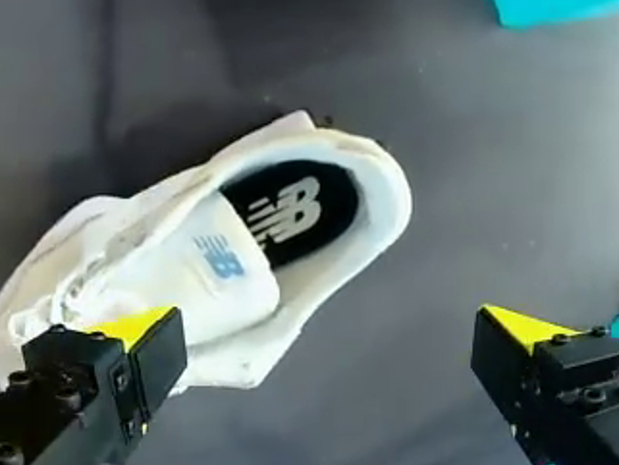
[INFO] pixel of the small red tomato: Can't see any small red tomato
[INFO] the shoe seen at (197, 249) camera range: 19 cm
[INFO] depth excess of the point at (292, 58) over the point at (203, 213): 8 cm
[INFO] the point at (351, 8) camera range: 27 cm
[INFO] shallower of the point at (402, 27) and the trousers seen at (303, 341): No trousers in view
